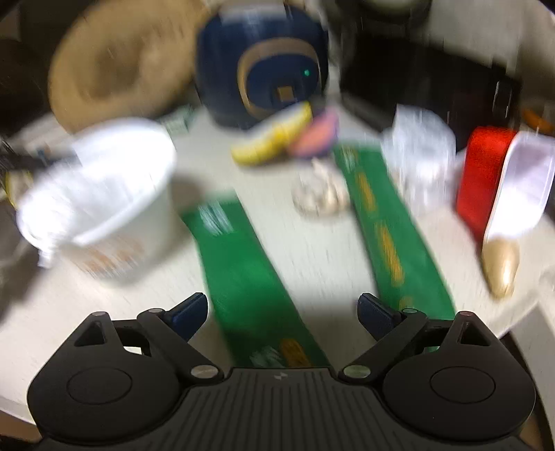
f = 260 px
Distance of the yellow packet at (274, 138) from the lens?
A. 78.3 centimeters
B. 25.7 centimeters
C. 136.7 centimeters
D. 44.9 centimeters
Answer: B
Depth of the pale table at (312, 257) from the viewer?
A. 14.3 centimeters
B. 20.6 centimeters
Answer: B
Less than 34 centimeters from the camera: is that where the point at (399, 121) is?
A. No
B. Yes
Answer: B
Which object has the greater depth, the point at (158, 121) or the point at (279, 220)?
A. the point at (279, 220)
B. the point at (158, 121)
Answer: B
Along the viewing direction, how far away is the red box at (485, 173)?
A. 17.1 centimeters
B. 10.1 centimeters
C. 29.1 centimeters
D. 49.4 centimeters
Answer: A
